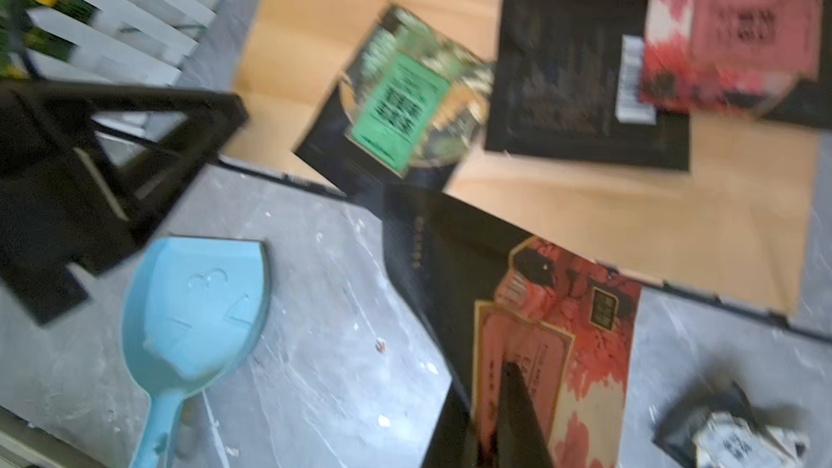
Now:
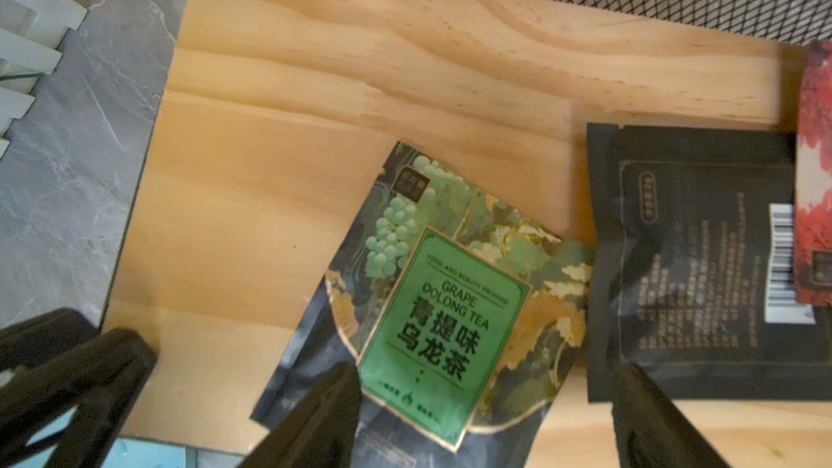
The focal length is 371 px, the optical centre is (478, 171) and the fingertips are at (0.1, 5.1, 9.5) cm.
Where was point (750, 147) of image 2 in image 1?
[615, 2]
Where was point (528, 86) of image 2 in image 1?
out of view
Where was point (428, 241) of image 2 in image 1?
[399, 56]
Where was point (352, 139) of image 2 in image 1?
[366, 3]
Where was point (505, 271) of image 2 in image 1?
[440, 73]
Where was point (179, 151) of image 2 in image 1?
[273, 11]
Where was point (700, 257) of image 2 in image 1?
[567, 68]
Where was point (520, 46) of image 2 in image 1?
out of view
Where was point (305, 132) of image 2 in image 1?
[342, 0]
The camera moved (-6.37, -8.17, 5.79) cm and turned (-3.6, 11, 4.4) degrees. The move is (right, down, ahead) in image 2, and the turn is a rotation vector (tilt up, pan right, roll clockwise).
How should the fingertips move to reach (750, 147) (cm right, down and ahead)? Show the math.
In image 1: (615, 2)
Lens distortion: small
Corrected for the turn = (615, 2) rotated by (3.6, -11, -4.4) degrees = (528, -25)
Disparity in x = 528 - 750 = -222 px
Pixels from centre = 528 - 478 = 50 px
Depth = (focal length * move right - pixels from centre * move ahead) / disparity = (371 * (-6.37) - 50 * 5.79) / (-222) = (-2363.27 - 289.5) / (-222) = -2652.77 / (-222) = 11.9 cm
Right of the camera = (x - centre x) * depth / focal length = (750 - 478) * 11.9 / 371 = 8.7 cm
Down from the camera = (y - centre y) * depth / focal length = (147 - 171) * 11.9 / 371 = -0.8 cm
From the fingertips = (right, down, depth) - fingertips = (8.7, -0.8, 11.9) - (0.1, 5.1, 9.5) = (8.6, -5.9, 2.4) cm
Would closing now pinch that exact spot? no
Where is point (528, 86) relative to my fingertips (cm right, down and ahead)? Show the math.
In image 1: out of view, so can't triangulate
Depth ~ 12.7 cm
Right of the camera ~ 1.7 cm
Down from the camera ~ -2.7 cm
From the fingertips = (right, down, depth) - fingertips = (1.7, -2.7, 12.7) - (0.1, 5.1, 9.5) = (1.6, -7.8, 3.2) cm
Would closing now pinch that exact spot? no
